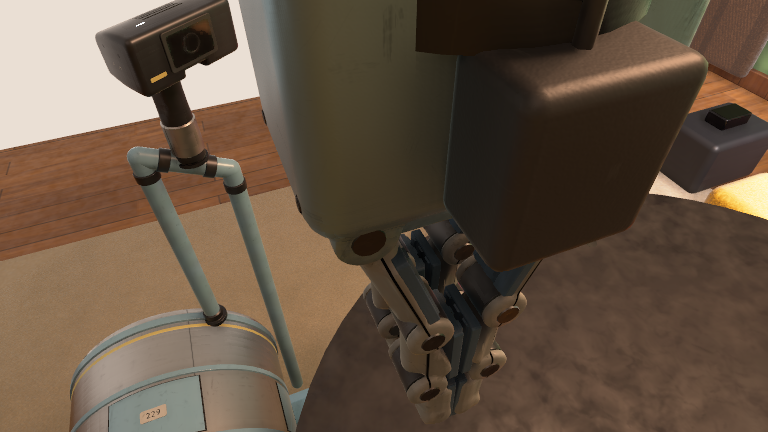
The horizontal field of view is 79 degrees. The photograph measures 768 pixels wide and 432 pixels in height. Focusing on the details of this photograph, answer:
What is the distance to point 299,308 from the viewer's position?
1.785 m

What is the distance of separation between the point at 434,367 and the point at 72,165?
287.3 centimetres

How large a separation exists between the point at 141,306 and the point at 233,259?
0.380 metres

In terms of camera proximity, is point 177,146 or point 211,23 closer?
point 211,23

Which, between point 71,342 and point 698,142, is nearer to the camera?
point 71,342

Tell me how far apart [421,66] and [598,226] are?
0.139 feet

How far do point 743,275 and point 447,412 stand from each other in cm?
94.7

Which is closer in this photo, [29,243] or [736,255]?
[736,255]

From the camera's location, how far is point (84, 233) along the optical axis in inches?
83.27

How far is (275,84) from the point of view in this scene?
77mm

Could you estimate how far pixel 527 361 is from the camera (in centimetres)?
75.9

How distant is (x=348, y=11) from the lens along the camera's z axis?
64mm

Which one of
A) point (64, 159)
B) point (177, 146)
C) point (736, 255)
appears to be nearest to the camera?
point (177, 146)

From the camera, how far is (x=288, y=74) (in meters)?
0.070

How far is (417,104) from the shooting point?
7.8cm

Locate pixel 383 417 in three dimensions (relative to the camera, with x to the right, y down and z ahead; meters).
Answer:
(-0.001, 0.299, 0.698)

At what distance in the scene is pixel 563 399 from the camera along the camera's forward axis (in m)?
0.713

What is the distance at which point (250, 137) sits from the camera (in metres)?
2.634

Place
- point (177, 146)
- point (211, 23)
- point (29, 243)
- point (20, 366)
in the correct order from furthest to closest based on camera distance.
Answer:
point (29, 243), point (20, 366), point (177, 146), point (211, 23)

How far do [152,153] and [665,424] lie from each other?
2.786ft

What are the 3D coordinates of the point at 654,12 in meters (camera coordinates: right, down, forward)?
(0.048, -0.036, 0.084)

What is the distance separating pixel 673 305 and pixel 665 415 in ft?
0.709

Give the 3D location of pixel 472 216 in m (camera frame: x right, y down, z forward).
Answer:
(0.016, 0.000, 0.083)
